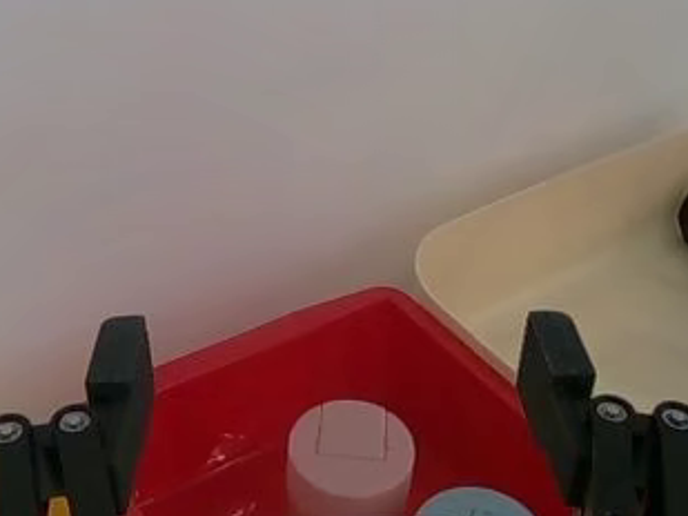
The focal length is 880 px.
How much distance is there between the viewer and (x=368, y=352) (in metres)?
0.452

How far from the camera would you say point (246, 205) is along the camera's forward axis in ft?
1.488

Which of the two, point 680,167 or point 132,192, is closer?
point 132,192

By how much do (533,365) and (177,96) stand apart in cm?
27.1

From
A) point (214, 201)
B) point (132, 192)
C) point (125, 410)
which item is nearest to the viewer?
point (125, 410)

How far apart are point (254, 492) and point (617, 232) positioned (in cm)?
31.3

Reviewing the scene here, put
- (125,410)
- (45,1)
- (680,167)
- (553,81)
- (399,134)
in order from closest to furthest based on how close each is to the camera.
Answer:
1. (125,410)
2. (45,1)
3. (399,134)
4. (553,81)
5. (680,167)

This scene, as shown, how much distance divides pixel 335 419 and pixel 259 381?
0.239ft

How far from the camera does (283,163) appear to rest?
454 millimetres

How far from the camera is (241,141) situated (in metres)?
0.431

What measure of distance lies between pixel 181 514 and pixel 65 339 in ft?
0.335

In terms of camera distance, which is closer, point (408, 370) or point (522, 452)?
point (522, 452)

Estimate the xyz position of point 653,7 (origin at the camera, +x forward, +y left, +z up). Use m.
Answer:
(0.569, -0.200, 0.162)

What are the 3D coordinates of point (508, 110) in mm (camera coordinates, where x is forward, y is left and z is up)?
(538, -100, 90)

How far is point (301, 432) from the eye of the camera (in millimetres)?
347

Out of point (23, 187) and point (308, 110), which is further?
point (308, 110)

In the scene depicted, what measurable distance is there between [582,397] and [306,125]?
31.2cm

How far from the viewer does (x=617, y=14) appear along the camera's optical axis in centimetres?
55.1

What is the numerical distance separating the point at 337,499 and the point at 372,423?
3.8cm

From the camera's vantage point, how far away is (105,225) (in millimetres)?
409

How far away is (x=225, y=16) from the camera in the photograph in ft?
1.286

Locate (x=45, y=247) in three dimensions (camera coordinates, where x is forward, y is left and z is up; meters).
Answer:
(0.396, 0.135, 0.004)

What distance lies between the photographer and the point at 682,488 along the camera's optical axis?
0.141m
